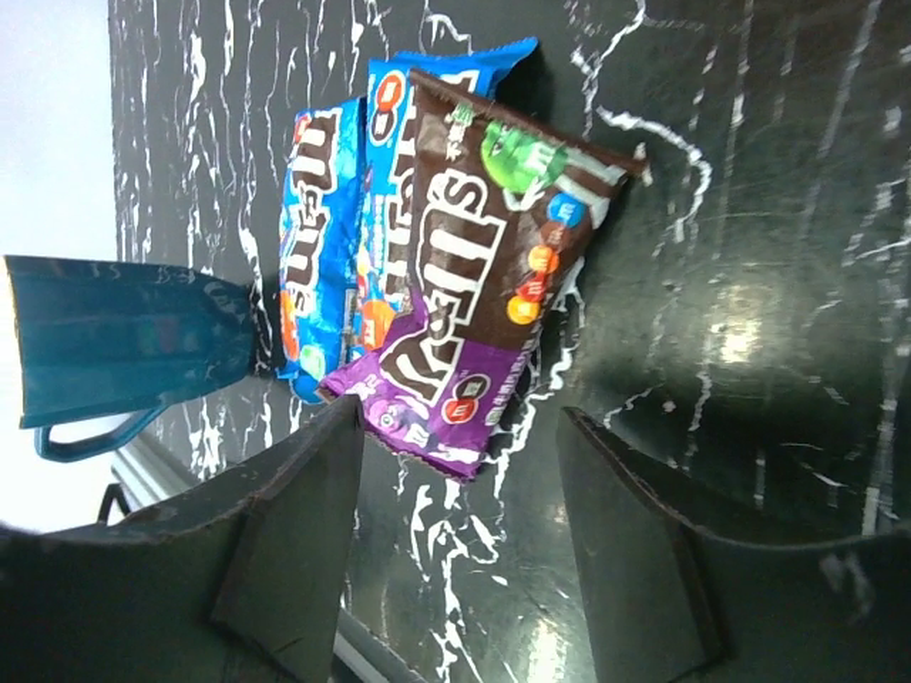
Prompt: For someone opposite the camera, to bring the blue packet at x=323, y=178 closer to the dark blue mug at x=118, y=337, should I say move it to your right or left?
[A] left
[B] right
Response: [B] right

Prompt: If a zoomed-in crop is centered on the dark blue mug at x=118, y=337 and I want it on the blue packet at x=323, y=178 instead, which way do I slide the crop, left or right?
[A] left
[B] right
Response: [B] right

